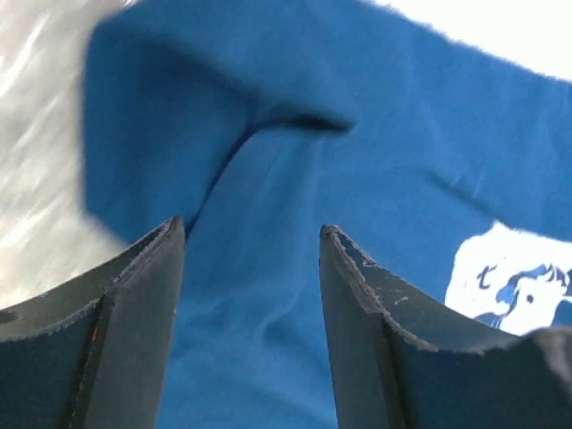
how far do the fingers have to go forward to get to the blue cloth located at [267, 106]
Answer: That'd be 3.3 in.
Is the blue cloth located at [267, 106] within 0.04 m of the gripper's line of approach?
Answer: yes
